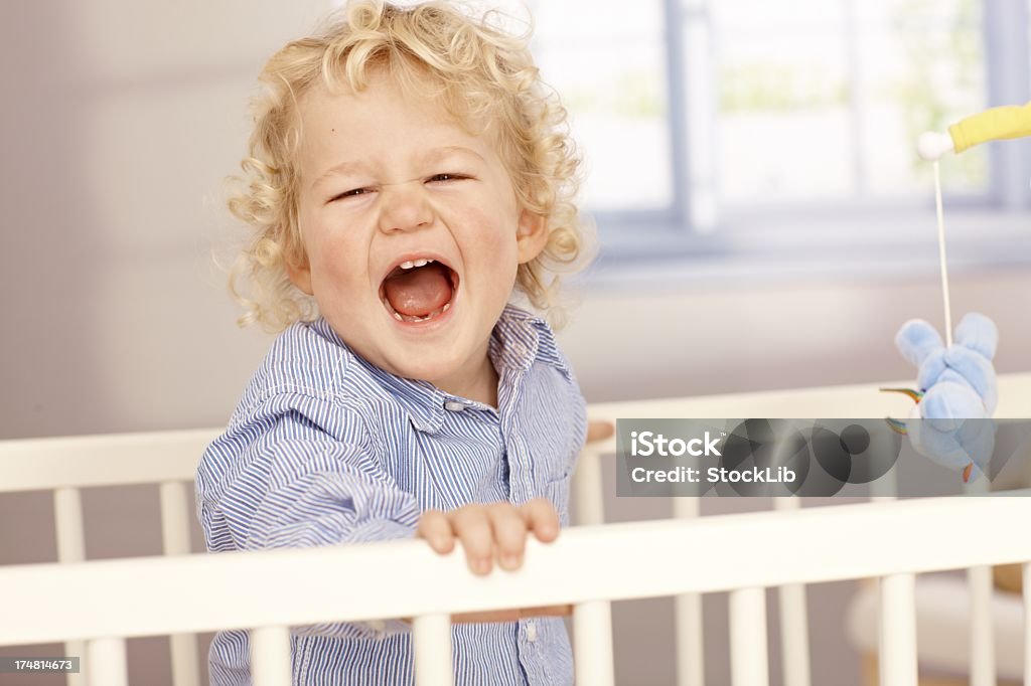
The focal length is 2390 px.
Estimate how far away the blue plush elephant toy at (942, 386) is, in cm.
108.6
